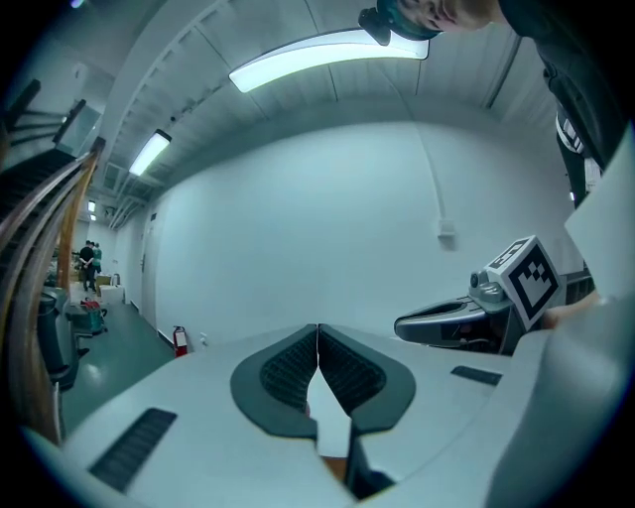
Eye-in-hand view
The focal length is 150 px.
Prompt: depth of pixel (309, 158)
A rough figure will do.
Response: 102 cm.

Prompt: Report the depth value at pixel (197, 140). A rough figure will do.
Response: 141 cm.

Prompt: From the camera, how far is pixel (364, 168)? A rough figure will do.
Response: 88 cm.

